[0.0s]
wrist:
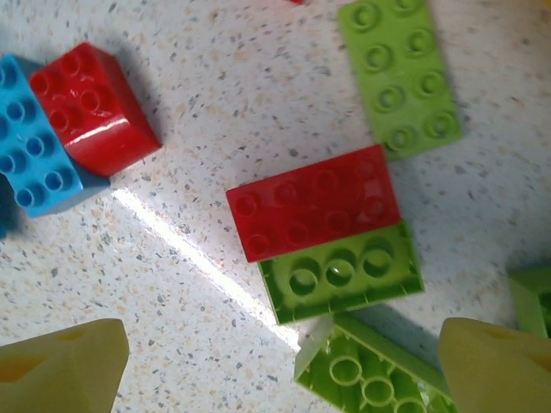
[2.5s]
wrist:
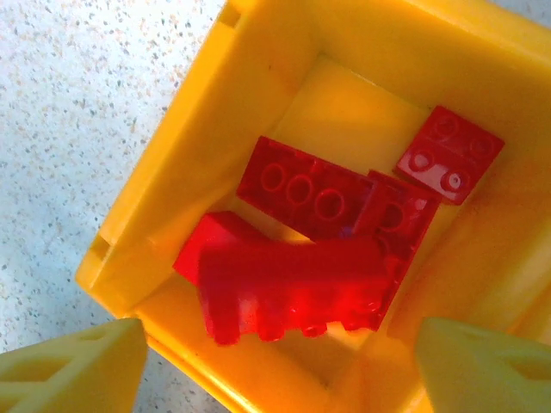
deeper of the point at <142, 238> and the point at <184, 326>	the point at <184, 326>
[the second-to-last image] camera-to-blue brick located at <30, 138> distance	13.9 centimeters
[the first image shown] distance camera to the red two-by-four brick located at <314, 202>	13.2 centimeters
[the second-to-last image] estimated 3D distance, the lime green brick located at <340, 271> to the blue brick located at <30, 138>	14.2 centimeters
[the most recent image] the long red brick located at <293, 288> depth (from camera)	10.9 centimeters
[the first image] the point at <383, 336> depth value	15.7 centimeters
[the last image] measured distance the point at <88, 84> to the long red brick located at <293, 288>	19.0 centimeters
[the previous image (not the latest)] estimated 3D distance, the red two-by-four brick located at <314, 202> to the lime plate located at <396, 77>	5.8 centimeters
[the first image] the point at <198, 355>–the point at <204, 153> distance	10.1 centimeters
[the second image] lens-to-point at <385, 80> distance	15.4 centimeters
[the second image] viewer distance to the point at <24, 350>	7.1 centimeters
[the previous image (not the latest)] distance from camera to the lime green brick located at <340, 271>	14.6 centimeters
